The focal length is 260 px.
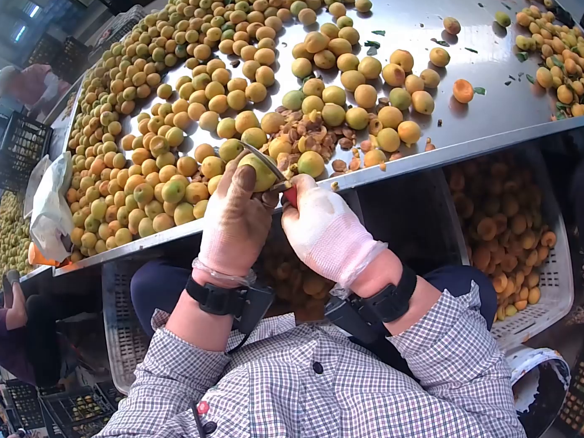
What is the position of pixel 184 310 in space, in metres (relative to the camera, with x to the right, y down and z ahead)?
(-0.129, 0.112, 0.280)

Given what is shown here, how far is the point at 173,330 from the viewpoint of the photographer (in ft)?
0.904

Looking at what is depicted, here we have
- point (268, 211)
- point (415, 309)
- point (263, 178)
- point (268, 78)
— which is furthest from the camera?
point (268, 78)

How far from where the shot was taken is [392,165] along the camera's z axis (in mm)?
372

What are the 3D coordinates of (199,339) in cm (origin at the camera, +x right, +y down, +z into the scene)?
(-11.1, 14.8, 27.7)

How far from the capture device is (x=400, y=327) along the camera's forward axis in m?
0.232

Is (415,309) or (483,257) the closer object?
(415,309)

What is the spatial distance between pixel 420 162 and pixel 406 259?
428 mm

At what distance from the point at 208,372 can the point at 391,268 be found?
10.08 inches

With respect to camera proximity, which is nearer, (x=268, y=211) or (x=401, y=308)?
(x=401, y=308)

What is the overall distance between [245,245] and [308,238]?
8.2 centimetres

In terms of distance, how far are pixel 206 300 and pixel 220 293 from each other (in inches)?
0.80

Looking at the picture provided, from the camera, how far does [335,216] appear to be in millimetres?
254

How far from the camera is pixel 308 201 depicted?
260 millimetres

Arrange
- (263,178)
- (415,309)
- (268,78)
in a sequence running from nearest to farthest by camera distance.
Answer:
(415,309) < (263,178) < (268,78)

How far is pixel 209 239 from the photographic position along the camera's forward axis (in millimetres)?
287

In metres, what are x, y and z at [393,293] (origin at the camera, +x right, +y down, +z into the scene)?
(0.099, 0.071, 0.227)

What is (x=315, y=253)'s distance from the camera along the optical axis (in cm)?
25.1

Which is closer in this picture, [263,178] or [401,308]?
[401,308]

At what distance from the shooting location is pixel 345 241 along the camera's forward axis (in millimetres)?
245

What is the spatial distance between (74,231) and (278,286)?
24.80 inches

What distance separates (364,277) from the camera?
0.783 ft

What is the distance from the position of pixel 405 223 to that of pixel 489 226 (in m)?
0.255
